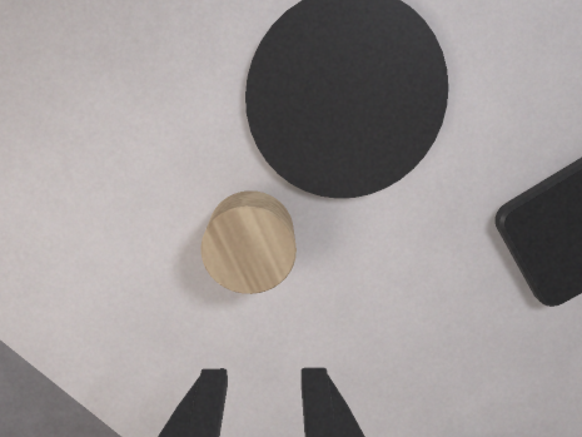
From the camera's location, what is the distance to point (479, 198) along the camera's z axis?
222mm

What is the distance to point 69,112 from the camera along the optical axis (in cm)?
19.9

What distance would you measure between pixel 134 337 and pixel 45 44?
15.4 cm

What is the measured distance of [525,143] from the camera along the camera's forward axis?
214mm

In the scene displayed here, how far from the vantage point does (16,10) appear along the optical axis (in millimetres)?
185

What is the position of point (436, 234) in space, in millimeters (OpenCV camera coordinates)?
(76, 9, 228)

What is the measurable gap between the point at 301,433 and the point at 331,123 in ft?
0.628

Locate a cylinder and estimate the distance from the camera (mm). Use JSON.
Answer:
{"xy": [249, 243], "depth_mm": 195}

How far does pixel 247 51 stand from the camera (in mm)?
194

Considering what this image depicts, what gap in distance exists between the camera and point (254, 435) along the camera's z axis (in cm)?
26.7

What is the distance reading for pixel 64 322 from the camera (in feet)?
0.773

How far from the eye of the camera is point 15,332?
9.31 inches

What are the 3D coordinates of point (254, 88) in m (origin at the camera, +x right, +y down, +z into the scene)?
(-0.016, -0.059, 0.196)

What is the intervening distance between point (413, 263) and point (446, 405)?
0.100 meters

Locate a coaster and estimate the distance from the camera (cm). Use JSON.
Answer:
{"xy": [347, 92], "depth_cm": 19.8}
